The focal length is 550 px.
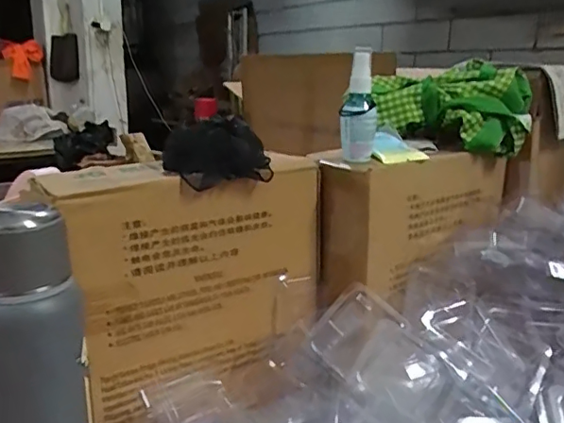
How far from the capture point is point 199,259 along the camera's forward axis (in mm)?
552

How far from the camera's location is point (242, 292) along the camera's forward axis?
590 mm

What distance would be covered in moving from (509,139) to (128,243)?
0.475 meters

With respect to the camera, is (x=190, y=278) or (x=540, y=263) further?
(x=540, y=263)

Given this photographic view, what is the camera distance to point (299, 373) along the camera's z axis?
2.095 ft

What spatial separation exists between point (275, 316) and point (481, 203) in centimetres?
32.1

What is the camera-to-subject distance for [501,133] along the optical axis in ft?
2.262

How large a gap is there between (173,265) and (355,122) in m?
0.247

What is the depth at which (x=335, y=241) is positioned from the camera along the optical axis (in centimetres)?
62.3

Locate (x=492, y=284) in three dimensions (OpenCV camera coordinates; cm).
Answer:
(26.0, 9.0, 67.9)

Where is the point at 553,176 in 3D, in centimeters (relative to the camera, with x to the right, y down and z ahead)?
(37.5, -4.9, 76.0)

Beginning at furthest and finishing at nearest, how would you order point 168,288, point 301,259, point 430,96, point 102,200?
1. point 430,96
2. point 301,259
3. point 168,288
4. point 102,200

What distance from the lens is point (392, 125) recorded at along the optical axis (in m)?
0.718

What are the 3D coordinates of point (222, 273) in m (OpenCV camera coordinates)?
(-0.062, 0.064, 0.570)

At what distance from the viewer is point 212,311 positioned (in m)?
0.576

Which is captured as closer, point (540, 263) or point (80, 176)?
point (80, 176)

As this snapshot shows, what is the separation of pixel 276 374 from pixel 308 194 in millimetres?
209

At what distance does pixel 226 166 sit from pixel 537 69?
44.5 cm

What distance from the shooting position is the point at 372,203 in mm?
586

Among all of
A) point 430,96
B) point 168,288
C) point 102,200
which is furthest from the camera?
point 430,96

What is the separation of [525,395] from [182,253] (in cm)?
36.6

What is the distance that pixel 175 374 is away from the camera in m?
0.565

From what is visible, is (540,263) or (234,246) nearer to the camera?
(234,246)
